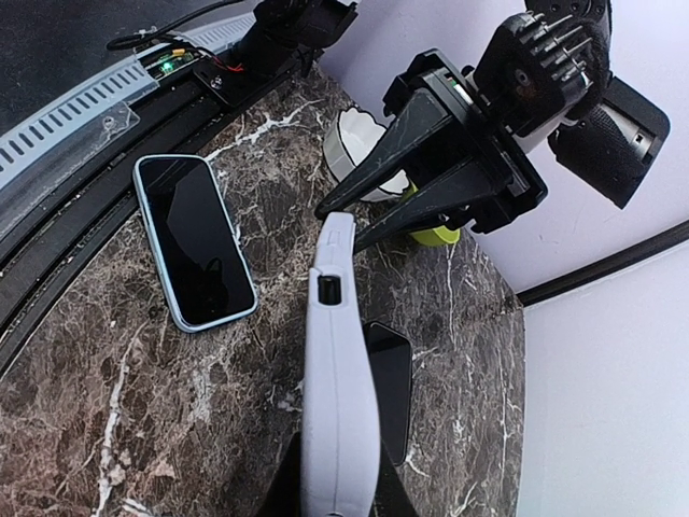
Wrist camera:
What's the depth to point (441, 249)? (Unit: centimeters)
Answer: It's about 59.2 centimeters away.
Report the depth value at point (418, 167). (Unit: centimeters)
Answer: Its depth is about 19.5 centimeters.
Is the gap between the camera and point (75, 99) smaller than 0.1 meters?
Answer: No.
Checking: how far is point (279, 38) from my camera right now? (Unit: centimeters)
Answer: Close to 36.4 centimeters.
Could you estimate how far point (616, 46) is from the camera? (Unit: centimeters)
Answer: The depth is 41.3 centimeters.
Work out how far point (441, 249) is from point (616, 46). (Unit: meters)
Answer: approx 0.475 meters
